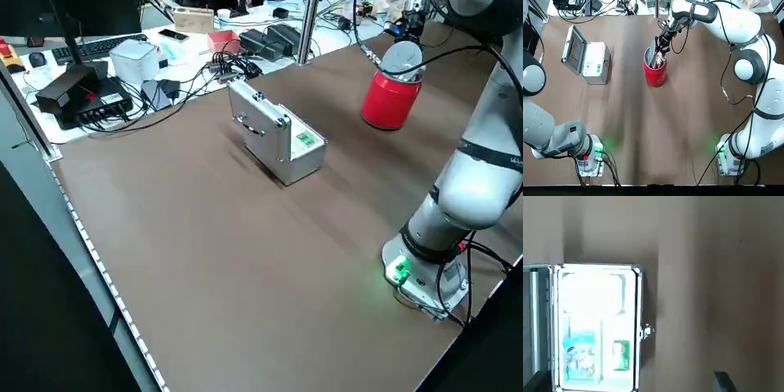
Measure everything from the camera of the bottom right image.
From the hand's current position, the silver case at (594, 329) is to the left.
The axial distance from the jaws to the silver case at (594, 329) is 0.376 m.
